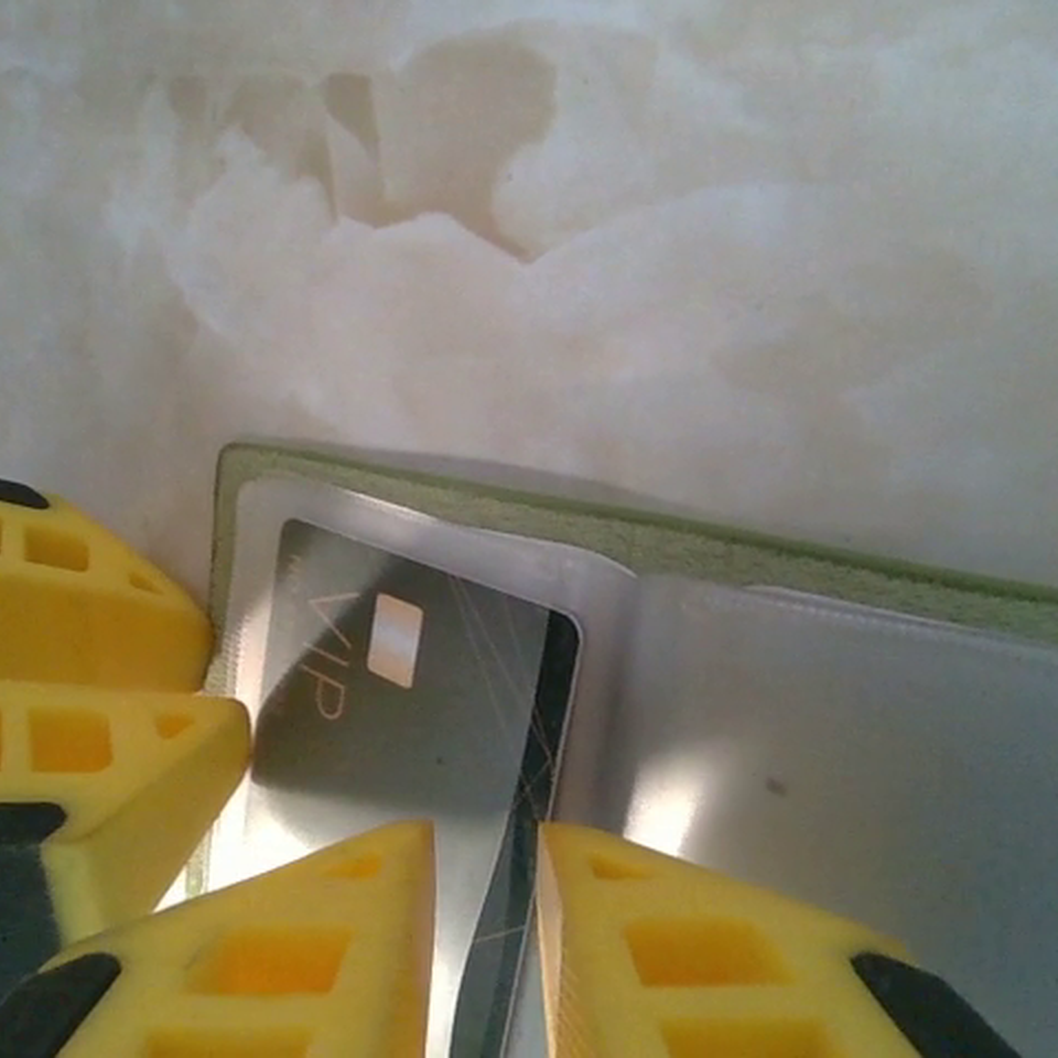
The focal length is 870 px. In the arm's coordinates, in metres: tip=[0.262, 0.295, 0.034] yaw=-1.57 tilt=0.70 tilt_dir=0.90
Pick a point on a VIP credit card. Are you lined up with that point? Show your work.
VIP credit card: pixel (408, 684)
Spot straight below the gripper: (568, 815)
Offset right in the image ~ -0.025 m
Offset up in the image ~ 0.014 m
Image right, in the arm's axes = (cos(yaw), sin(yaw)) = (cos(-1.57), sin(-1.57)) = (0.001, -1.000)
Image up, in the arm's axes = (-sin(yaw), cos(yaw)) = (1.000, 0.001)
Move = offset right * image right + offset up * image up = -0.025 * (0.001, -1.000) + 0.014 * (1.000, 0.001) = (0.014, 0.025) m
Target = tip + move = (0.262, 0.295) + (0.014, 0.025) = (0.276, 0.320) m
Distance to move = sqrt(0.014**2 + 0.025**2) = 0.029 m
Lined up (within 0.02 m)? 0.029 >= 0.02, so no
